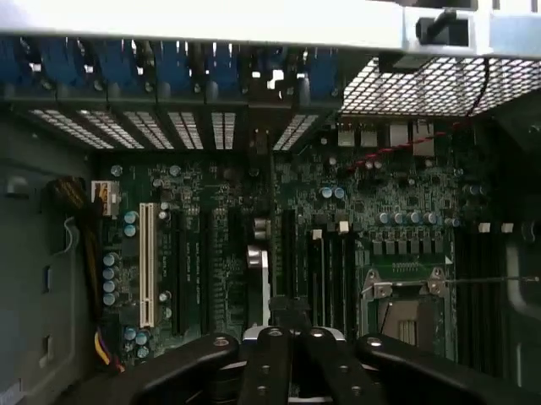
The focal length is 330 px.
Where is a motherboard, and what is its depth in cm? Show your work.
Location: (335, 229)
Opposite edges: (102, 247), (453, 239)
Size in pixels = sqrt((453 - 102)**2 + (247 - 239)**2) = 351 px
Real size ~ 27.3 cm
Distance from the camera = focal length * real size / size in pixels = 330 * 27.3 / 351 = 25.7 cm
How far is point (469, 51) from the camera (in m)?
0.12
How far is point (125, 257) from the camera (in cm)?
23.8
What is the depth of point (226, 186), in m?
0.25
